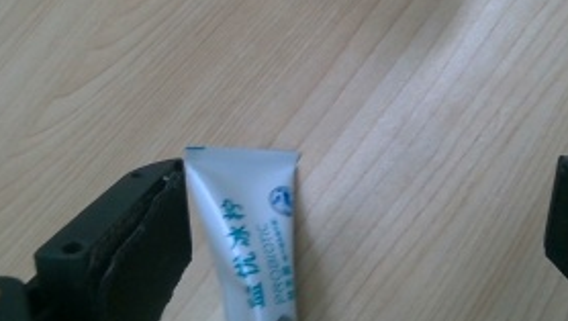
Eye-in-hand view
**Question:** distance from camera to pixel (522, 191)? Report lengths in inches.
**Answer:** Somewhere near 6.2 in.

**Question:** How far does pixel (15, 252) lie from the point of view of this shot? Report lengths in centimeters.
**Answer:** The camera is 21.4 cm from pixel (15, 252).

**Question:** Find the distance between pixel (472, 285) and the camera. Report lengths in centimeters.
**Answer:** 15.7 cm or so.

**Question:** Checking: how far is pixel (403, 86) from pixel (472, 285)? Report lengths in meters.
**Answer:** About 0.081 m, straight-line.

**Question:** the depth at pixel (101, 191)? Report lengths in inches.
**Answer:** Its depth is about 8.2 in.

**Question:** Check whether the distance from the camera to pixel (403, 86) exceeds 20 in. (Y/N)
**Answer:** N

